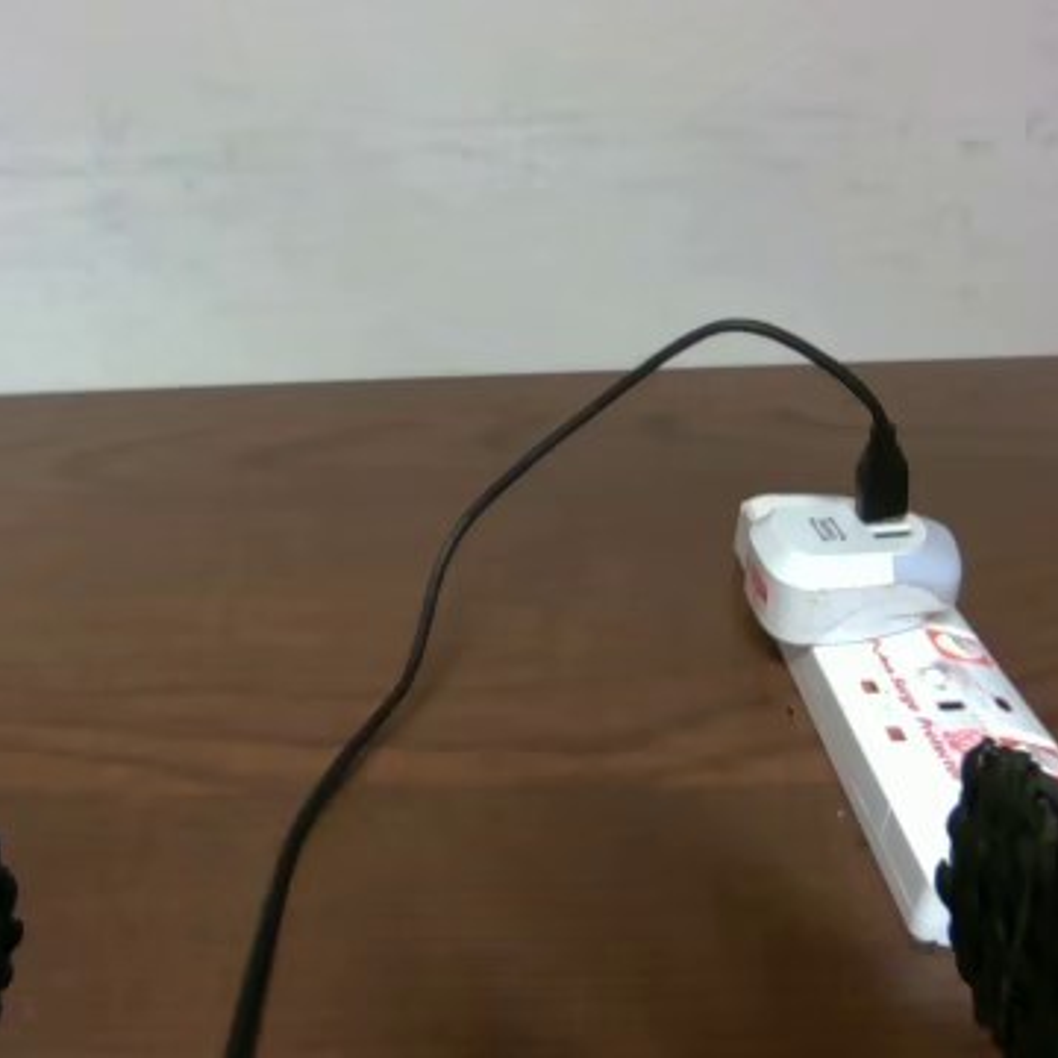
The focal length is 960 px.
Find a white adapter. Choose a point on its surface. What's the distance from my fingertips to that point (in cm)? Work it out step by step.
Where the fingertips would meet: at (450, 875), depth ~ 9.5 cm
White adapter: at (850, 583), depth ~ 32.0 cm
Ahead = object depth - fingertip depth = 32.0 - 9.5 = 22.5 cm
Right of the fingertips ~ 13.4 cm
Down from the fingertips ~ -1.5 cm
Distance = sqrt(ahead**2 + right**2 + down**2) = sqrt(22.5**2 + 13.4**2 + (-1.5)**2) = 26.2 cm
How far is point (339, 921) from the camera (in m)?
0.279
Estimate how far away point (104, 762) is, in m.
0.340
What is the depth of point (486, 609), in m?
0.405
